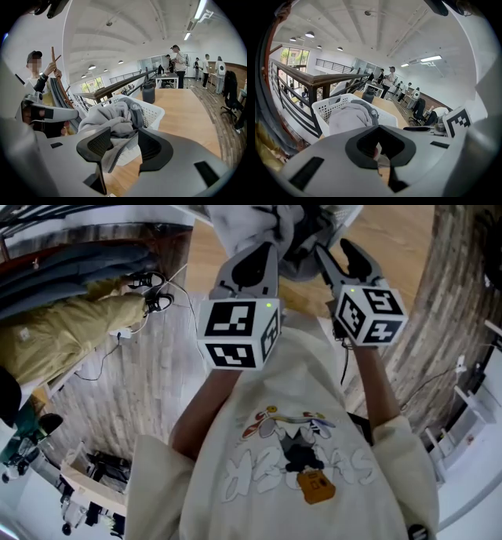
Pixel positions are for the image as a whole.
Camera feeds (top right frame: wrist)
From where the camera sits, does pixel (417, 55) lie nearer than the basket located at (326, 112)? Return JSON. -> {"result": false}
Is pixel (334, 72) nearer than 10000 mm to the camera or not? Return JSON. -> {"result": true}
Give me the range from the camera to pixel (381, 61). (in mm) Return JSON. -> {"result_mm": 5087}
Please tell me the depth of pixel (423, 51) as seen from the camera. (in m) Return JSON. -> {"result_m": 2.142}
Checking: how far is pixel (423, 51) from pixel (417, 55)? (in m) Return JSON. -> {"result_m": 0.701}
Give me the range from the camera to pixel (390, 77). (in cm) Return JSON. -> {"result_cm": 218.1}
